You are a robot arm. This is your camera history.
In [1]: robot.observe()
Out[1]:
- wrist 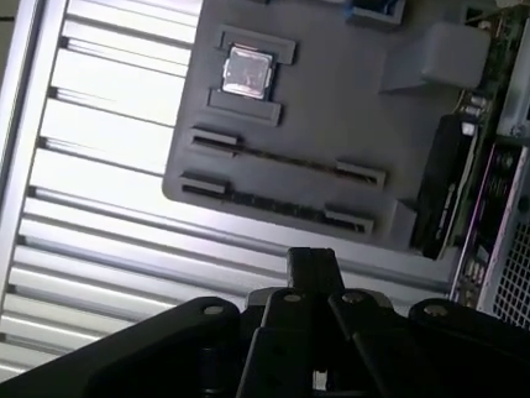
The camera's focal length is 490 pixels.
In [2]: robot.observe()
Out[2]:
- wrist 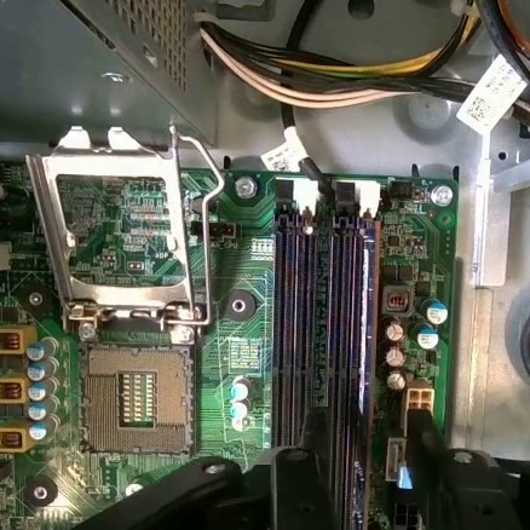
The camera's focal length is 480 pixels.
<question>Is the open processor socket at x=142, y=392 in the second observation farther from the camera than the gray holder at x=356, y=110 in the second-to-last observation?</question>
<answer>No.</answer>
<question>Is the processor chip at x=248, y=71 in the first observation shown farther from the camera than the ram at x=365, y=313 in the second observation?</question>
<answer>Yes.</answer>
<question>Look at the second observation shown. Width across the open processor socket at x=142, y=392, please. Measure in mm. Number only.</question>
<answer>41</answer>
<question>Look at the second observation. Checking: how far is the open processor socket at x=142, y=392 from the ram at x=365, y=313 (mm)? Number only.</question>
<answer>89</answer>
